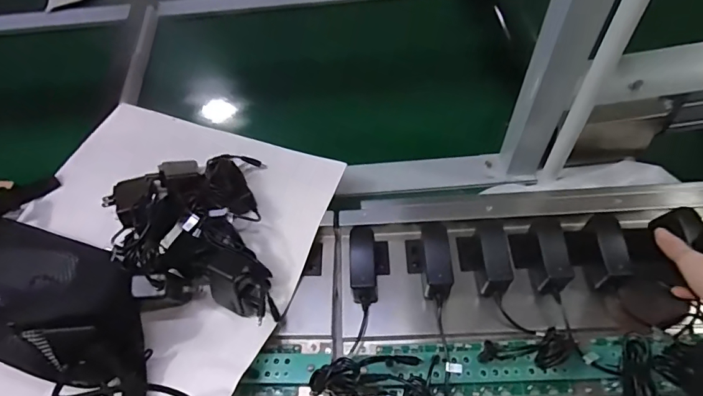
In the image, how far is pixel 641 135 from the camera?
575 millimetres

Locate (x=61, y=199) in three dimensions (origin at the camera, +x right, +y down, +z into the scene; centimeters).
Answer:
(-37.3, 0.2, 57.3)

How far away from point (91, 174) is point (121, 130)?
7.0cm

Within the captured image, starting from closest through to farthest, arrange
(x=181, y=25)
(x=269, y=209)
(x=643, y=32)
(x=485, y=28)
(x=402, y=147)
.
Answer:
(x=269, y=209), (x=181, y=25), (x=485, y=28), (x=402, y=147), (x=643, y=32)

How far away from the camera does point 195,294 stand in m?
0.51

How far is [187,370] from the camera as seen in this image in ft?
1.44

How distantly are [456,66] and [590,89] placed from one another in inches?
18.35

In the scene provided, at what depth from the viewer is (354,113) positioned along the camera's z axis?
2.994 feet

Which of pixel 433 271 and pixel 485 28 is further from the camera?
pixel 485 28

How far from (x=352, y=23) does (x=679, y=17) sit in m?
0.99

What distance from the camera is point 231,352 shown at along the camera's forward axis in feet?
1.48

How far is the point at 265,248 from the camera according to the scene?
0.52 m

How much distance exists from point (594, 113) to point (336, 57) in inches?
18.53

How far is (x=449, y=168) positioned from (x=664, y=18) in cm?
106.4

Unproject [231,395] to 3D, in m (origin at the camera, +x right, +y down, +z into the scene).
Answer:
(-0.114, 0.186, 0.422)

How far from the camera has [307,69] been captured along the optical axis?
2.783 ft

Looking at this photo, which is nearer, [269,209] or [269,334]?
[269,334]

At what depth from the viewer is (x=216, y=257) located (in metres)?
0.47

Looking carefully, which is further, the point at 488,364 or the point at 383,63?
the point at 383,63

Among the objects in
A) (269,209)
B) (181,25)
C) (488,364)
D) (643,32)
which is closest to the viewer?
(488,364)

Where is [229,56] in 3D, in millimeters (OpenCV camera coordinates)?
(-220, -253, 800)

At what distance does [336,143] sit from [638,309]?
0.61 m

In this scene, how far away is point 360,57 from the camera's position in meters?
0.86
